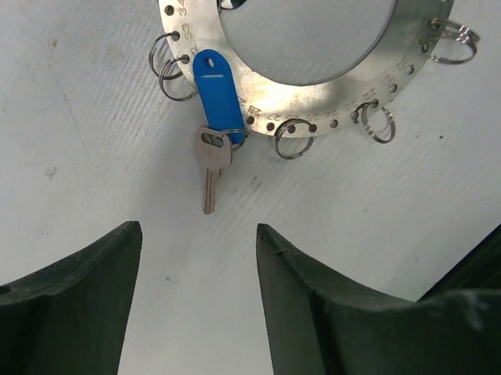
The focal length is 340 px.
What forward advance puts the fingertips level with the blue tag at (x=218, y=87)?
Close to 6.2 centimeters.

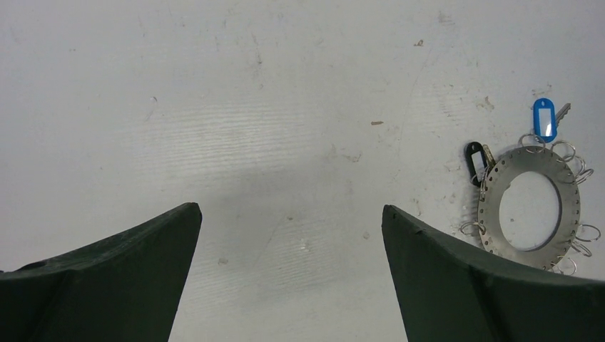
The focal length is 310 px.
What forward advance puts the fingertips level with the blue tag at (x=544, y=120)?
Close to 17.6 centimeters.

